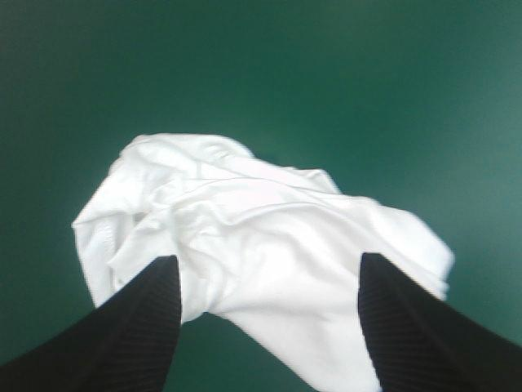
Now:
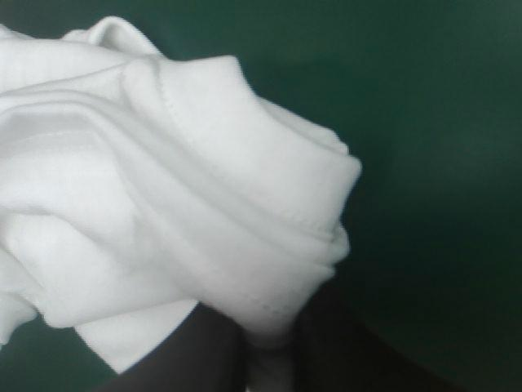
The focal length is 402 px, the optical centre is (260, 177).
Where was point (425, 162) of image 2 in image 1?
[469, 269]
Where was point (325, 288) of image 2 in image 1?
on the gripper
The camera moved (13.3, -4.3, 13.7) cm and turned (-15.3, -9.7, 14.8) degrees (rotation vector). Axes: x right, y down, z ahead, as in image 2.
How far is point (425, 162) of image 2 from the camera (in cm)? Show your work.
In image 1: (469, 269)
Lens distortion: small
Without the rotation = (469, 269) rotated by (15.3, 9.7, -14.8) degrees = (567, 94)
Shift in x = 567 - 425 = 142 px
Pixels from centre = 567 - 260 = 307 px
Depth = (focal length × move right - pixels from centre × move ahead) / shift = (402 × 13.3 - 307 × 13.7) / 142 = (5346.6 - 4205.9) / 142 = 1140.7 / 142 = 8.0 cm
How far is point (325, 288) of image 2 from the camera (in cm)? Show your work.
In image 1: it moves with the camera, so can't triangulate
Depth by eye ≈ 9.7 cm
